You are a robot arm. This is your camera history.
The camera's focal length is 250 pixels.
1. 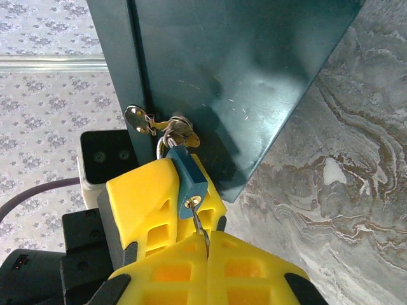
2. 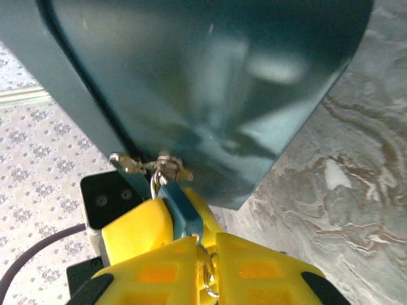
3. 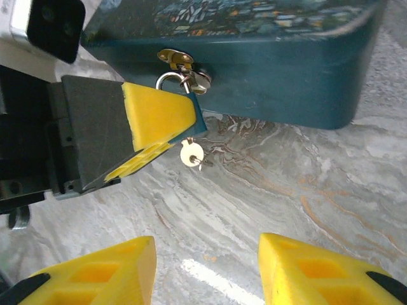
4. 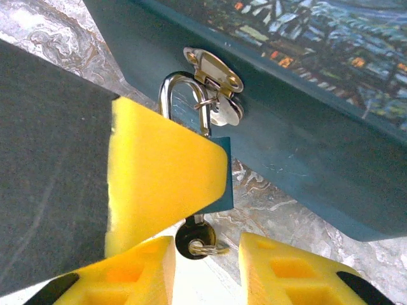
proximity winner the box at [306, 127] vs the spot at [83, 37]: box at [306, 127]
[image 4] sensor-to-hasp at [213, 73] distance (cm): 9.0
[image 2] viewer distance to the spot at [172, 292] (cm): 5.7
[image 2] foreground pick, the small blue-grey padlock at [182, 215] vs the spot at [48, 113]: small blue-grey padlock at [182, 215]
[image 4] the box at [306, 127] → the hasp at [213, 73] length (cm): 3.8
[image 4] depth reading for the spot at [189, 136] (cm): 6.4
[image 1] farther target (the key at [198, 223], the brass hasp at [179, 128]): brass hasp
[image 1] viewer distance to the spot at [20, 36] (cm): 62.7
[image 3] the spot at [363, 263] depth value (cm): 6.8
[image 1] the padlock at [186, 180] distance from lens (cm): 10.3
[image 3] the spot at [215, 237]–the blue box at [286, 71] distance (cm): 14.2
